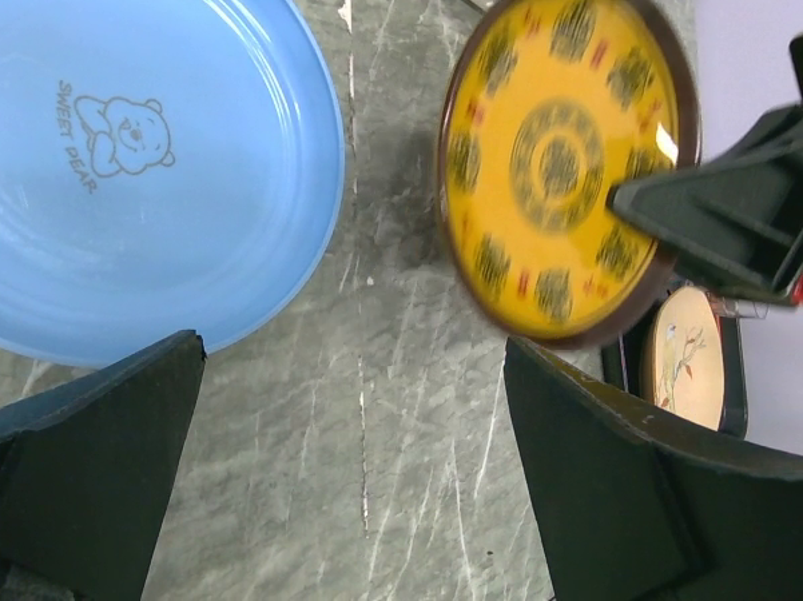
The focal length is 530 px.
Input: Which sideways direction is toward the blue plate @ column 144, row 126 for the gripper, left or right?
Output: left
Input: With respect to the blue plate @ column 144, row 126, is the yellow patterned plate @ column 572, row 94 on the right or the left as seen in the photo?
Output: right
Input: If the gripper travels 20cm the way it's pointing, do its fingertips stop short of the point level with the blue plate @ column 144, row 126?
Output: no
